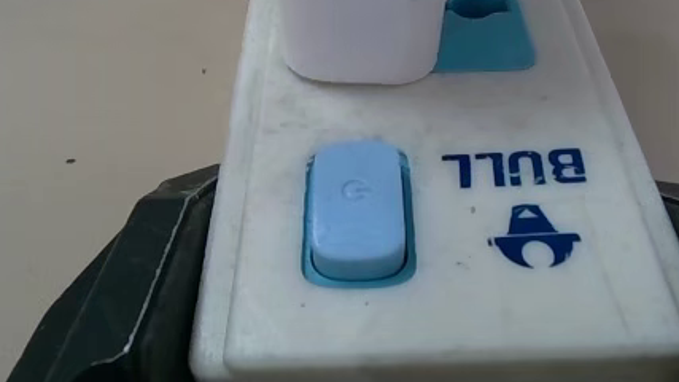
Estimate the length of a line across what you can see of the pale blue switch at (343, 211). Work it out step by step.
Real size ≈ 1.1 cm
Opposite edges: (307, 213), (402, 208)
Apparent size = √((402 − 307)² + (213 − 208)²) = 95 px
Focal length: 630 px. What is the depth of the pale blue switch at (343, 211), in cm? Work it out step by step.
Distance from the camera = focal length × real size / apparent size = 630 × 1.1 / 95 = 7.3 cm
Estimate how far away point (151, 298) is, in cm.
6.1
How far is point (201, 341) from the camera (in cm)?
6.3
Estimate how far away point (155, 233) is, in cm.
6.9
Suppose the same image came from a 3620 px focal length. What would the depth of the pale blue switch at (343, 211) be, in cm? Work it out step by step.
Distance from the camera = focal length × real size / apparent size = 3620 × 1.1 / 95 = 41.9 cm
